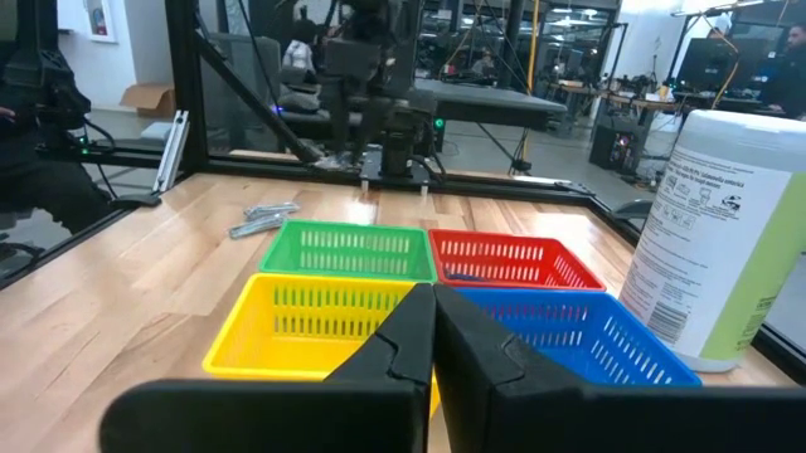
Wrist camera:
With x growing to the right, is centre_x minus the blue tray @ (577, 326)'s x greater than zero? no
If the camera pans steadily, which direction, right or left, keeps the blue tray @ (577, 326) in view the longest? right
